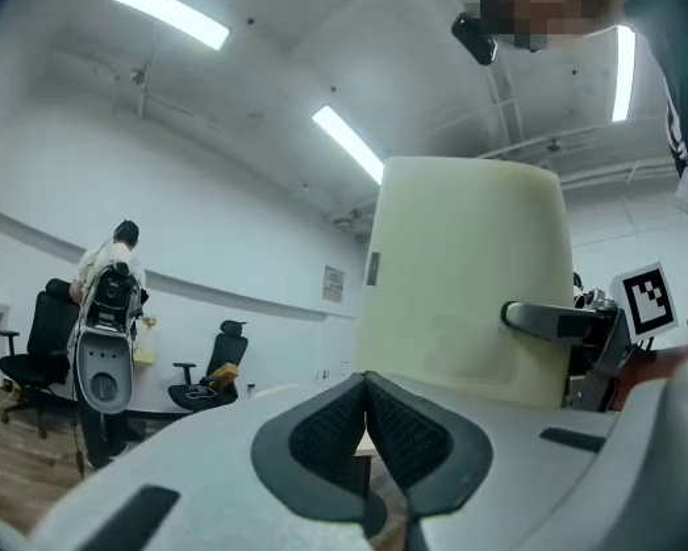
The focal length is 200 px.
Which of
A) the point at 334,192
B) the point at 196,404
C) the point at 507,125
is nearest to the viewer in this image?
the point at 196,404

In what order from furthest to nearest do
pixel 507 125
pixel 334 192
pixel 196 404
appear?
pixel 334 192 → pixel 507 125 → pixel 196 404

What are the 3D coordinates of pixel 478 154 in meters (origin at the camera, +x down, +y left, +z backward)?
(-1.602, -1.743, -2.046)

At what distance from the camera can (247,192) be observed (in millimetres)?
2327

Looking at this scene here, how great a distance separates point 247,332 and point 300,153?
7.610ft

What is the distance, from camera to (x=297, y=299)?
8.813 feet

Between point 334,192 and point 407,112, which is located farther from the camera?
point 334,192

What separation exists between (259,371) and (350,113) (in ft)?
10.432

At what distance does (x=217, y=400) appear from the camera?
4.548ft

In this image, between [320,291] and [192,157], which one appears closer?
[192,157]

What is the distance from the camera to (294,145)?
2182 mm

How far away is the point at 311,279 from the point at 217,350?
1531mm

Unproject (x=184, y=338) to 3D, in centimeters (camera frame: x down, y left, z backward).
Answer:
(64.9, 164.6, -171.5)

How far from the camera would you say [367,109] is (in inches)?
69.29

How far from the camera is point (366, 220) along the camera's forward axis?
3277 mm

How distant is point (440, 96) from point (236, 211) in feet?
8.583

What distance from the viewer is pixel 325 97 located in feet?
5.437

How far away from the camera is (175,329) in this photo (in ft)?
5.449

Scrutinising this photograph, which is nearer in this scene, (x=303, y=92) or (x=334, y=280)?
(x=303, y=92)

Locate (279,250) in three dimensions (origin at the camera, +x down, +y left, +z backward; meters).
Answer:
(-0.331, 0.858, -2.576)

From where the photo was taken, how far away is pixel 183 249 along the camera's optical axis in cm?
173.4

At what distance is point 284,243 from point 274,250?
0.196 meters

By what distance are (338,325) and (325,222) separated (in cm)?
171.4
